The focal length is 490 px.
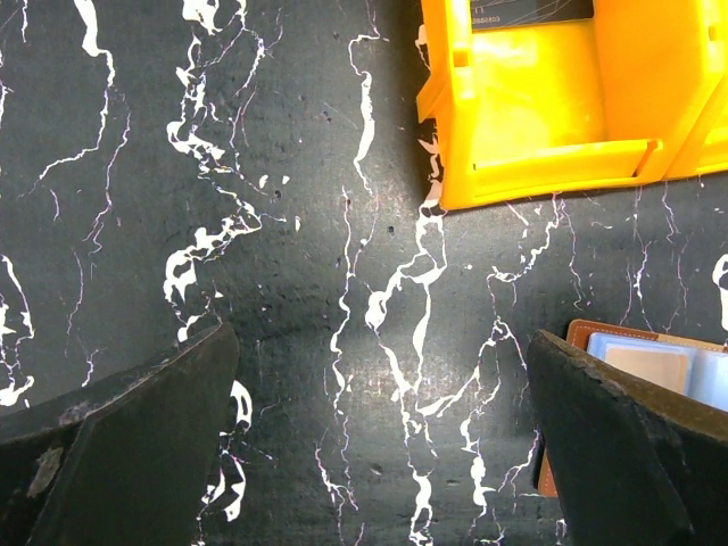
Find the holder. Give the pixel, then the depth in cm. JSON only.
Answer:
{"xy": [697, 364], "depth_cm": 28.1}

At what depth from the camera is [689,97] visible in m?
0.21

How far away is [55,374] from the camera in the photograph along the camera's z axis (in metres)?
0.26

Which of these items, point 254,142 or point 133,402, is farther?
point 254,142

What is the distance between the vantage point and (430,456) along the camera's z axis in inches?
10.95

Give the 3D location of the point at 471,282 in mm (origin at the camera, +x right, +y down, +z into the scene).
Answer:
(61, 6, 277)

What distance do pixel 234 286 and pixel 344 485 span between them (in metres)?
0.13

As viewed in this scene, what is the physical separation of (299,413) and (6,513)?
21.5cm

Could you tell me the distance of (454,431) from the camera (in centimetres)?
27.9

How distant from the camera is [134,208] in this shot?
0.26 m

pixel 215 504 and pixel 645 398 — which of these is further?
pixel 215 504

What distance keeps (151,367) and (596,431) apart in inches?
3.71

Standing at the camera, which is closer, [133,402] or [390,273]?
[133,402]

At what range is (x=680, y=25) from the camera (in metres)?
0.21

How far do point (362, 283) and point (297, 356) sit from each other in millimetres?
53

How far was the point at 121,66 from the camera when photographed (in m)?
0.26

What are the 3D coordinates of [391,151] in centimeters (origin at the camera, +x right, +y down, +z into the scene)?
(1.6, -6.7, 27.1)

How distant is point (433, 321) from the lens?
276mm
